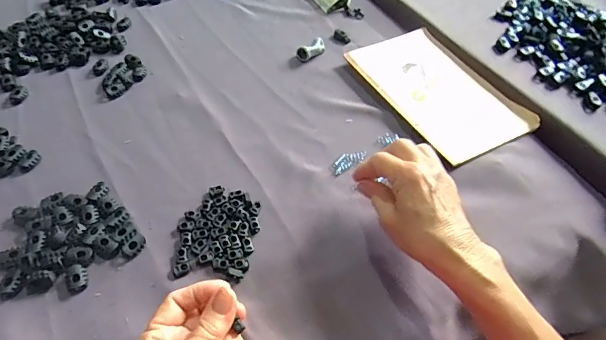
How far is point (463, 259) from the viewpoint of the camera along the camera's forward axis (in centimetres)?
30.5

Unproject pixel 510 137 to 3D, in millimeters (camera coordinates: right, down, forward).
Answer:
(247, -39, 499)

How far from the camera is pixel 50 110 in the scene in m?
0.451

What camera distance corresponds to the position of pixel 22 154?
399 mm

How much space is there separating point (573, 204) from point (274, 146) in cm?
31.9

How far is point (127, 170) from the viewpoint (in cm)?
41.0

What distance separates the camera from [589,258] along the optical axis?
42.5 centimetres

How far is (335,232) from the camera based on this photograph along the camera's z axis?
389mm

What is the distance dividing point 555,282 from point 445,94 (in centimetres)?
23.9

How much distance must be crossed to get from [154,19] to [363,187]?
41.0 cm

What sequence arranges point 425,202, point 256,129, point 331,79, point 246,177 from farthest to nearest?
point 331,79
point 256,129
point 246,177
point 425,202

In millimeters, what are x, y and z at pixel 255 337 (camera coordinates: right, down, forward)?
(-38, 131, 317)

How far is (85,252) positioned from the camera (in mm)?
346

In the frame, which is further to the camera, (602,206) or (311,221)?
(602,206)

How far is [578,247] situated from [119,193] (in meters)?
0.458

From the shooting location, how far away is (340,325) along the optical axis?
1.108 ft

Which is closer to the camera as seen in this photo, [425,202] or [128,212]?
[425,202]

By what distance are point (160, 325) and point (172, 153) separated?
0.200 metres

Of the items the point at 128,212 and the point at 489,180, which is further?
the point at 489,180

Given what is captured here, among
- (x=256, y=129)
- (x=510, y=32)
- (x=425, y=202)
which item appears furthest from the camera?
(x=510, y=32)

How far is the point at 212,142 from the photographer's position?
44.4 cm

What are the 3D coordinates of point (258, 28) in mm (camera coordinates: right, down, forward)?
(-68, -211, 588)

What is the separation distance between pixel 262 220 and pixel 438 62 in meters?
0.338
